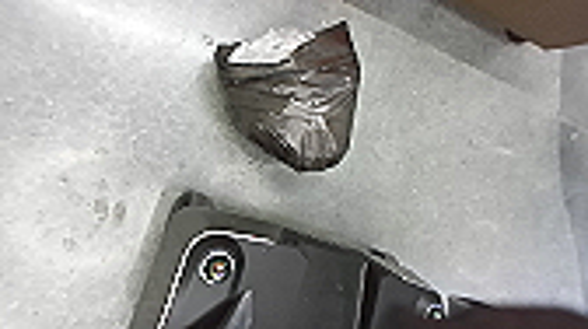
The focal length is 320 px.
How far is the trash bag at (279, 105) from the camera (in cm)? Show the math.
Actual size ≈ 25.8 cm
Endpoints: (234, 115), (354, 91)
Size in pixels = √((354 - 234)² + (115 - 91)²) = 122 px
Distance = focal length × actual size / size in pixels = 320 × 25.8 / 122 = 67.7 cm
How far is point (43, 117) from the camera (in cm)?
65.8
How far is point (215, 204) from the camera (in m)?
0.801
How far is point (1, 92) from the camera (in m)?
0.628
